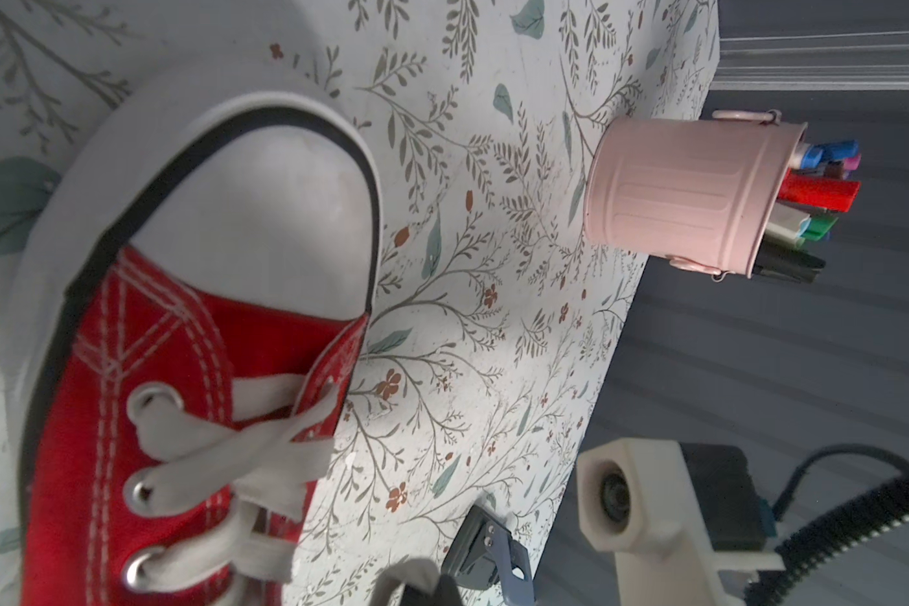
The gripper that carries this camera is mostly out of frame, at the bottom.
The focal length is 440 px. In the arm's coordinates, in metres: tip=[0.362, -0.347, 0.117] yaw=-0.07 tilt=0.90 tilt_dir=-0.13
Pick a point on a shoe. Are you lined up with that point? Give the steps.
Shoe: pixel (183, 327)
Going straight down, the gripper lands at: (311, 504)
Gap right in the image ≈ -0.014 m
Gap up in the image ≈ 0.052 m
Image right, in the arm's axes = (cos(yaw), sin(yaw)) = (cos(-0.07), sin(-0.07)) = (0.998, -0.070)
Image up, in the arm's axes = (-sin(yaw), cos(yaw)) = (0.070, 0.998)
Move = gap right · image right + gap up · image up = -0.014 · (0.998, -0.070) + 0.052 · (0.070, 0.998) = (-0.010, 0.053) m
Target = tip + move = (0.362, -0.347) + (-0.010, 0.053) = (0.352, -0.294) m
Length of the move = √((-0.010)² + 0.053²) = 0.054 m
Lined up (within 0.02 m)? 0.054 ≥ 0.02, so no
